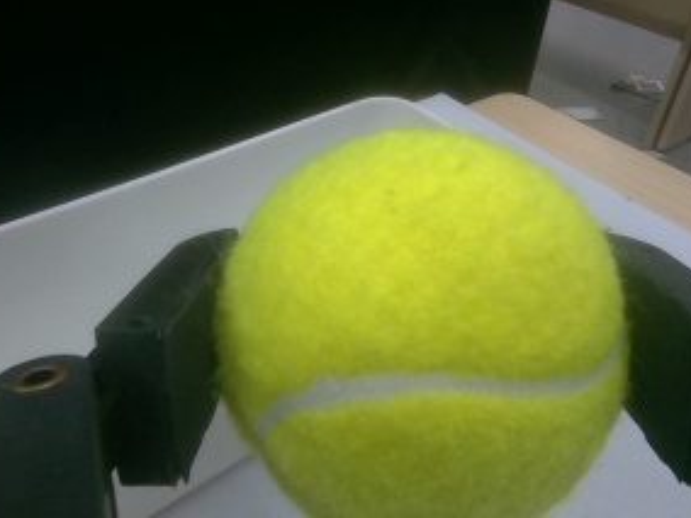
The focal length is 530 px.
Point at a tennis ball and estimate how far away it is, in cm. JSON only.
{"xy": [419, 317], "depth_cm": 6.8}
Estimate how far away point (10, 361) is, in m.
0.225
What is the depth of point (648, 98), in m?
1.929
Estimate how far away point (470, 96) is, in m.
1.495
